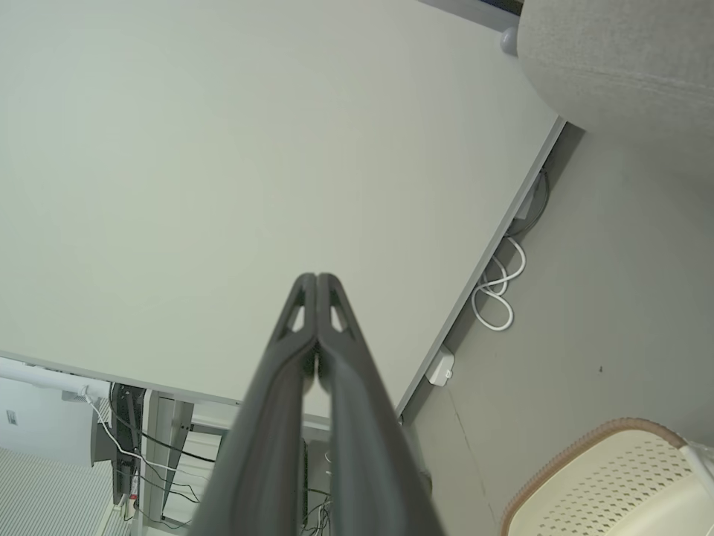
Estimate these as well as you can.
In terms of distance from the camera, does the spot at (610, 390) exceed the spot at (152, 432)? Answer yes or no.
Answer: no
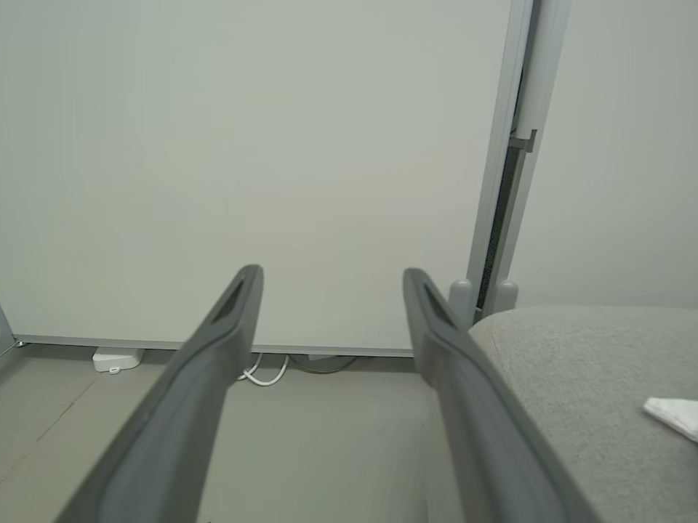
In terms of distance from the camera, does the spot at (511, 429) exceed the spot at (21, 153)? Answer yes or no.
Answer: no
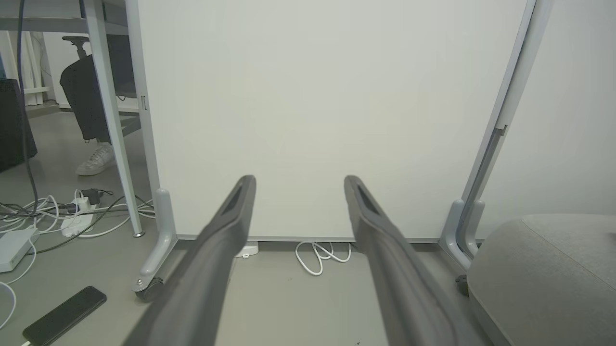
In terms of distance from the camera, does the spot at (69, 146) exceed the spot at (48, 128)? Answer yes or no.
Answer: no
